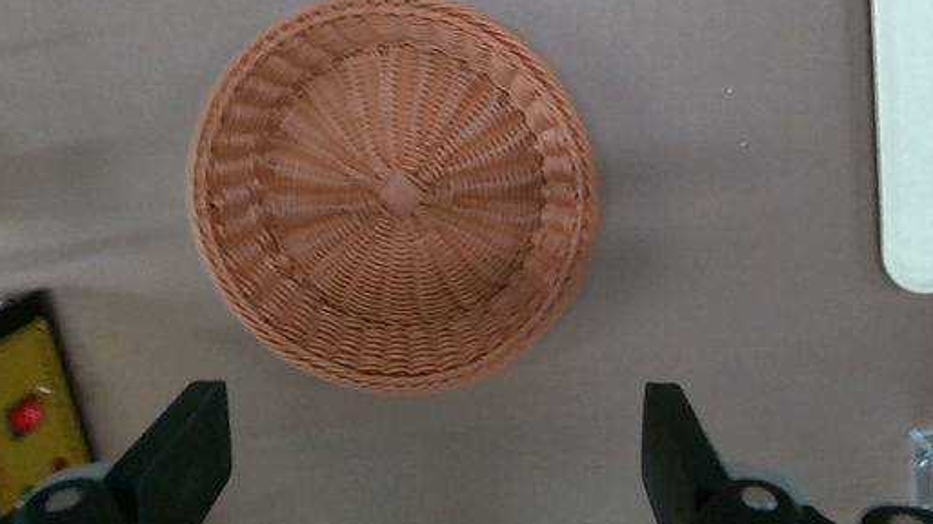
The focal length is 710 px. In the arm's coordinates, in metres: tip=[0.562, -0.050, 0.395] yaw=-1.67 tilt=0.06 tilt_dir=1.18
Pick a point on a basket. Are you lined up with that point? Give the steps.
Basket: at (393, 186)
Spot straight below the gripper: (505, 163)
Error right in the image ≈ -0.085 m
Error up in the image ≈ -0.016 m
Image right, in the arm's axes = (cos(yaw), sin(yaw)) = (cos(-1.67), sin(-1.67)) = (-0.099, -0.995)
Image up, in the arm's axes = (-sin(yaw), cos(yaw)) = (0.995, -0.099)
Move = error right × image right + error up × image up = -0.085 × (-0.099, -0.995) + (-0.016) × (0.995, -0.099) = (-0.008, 0.086) m
Target = tip + move = (0.562, -0.050) + (-0.008, 0.086) = (0.554, 0.036) m
Length of the move = √((-0.008)² + 0.086²) = 0.086 m
Lined up (within 0.02 m)? 0.086 ≥ 0.02, so no
